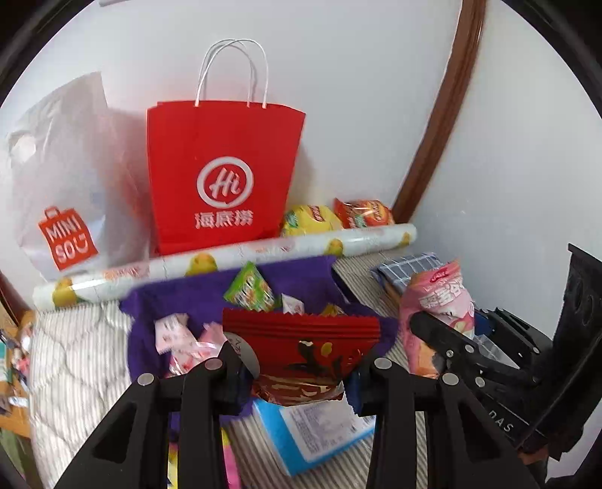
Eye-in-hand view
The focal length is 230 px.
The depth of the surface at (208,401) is 0.060m.
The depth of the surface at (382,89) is 0.397m.
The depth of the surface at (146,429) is 0.043m.
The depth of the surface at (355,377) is 0.080m.
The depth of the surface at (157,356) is 0.233m.
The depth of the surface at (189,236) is 0.353m.
